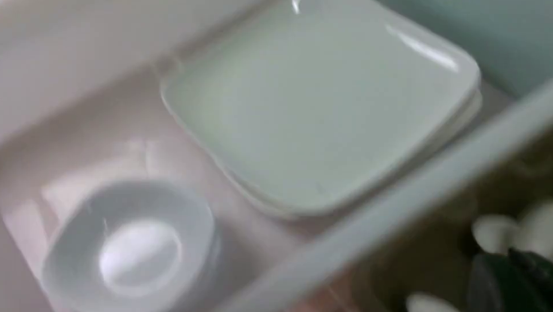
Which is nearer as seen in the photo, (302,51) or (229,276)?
(229,276)

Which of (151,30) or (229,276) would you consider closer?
(229,276)

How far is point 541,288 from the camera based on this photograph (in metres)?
0.091

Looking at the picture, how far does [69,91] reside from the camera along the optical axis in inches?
21.50

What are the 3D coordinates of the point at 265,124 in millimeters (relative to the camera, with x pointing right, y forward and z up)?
(-10, 496, 29)

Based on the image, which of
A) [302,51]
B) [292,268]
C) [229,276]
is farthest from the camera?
[302,51]

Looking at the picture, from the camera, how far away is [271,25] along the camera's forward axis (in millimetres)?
561

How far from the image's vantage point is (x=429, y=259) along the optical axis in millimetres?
404

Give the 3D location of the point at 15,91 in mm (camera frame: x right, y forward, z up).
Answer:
(-247, 517, 61)

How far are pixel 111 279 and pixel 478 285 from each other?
14.78 inches

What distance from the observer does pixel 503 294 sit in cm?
9.0

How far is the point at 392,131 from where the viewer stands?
460mm

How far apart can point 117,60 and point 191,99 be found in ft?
0.311

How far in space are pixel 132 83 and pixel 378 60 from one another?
0.260 meters

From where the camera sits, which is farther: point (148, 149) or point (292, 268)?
point (148, 149)

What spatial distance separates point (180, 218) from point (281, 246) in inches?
3.35

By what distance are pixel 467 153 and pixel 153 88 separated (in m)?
0.364

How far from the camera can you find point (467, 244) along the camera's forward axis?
0.404 metres

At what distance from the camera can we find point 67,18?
19.15 inches

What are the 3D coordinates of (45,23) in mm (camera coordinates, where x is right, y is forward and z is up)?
(-204, 481, 117)

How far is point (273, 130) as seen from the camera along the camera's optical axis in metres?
0.491

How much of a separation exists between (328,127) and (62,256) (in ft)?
0.805

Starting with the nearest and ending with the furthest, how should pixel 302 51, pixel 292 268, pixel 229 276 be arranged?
pixel 292 268, pixel 229 276, pixel 302 51
